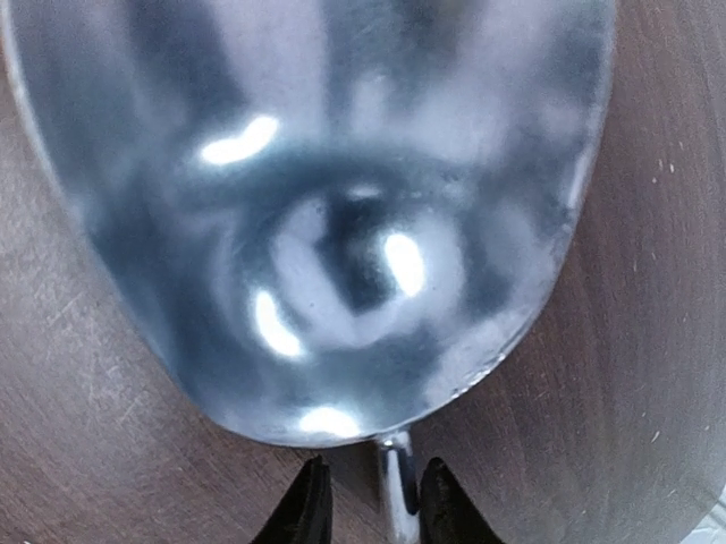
Work out how far point [84, 211] is from the camera's viewpoint. Answer: 2.7in
Distance, point [608, 68] to point [152, 253]? Answer: 5.3in
Camera distance of point [152, 253]? Answer: 2.9in
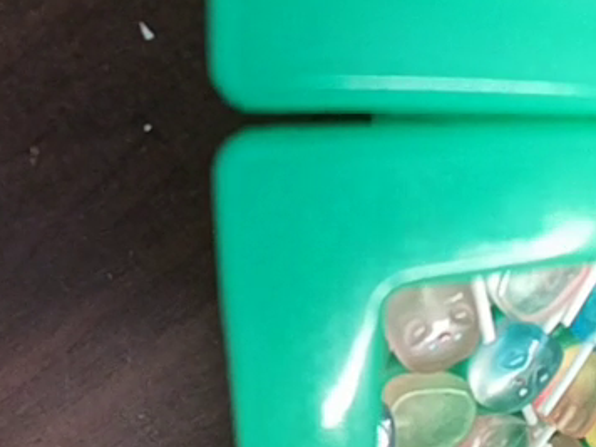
Work out how far point [469, 407] is from the camera's viewpoint. Answer: 4.8in
Distance, point [178, 164] to point [442, 330]? Answer: 2.7in
Camera distance of point [178, 164]? Answer: 5.0in
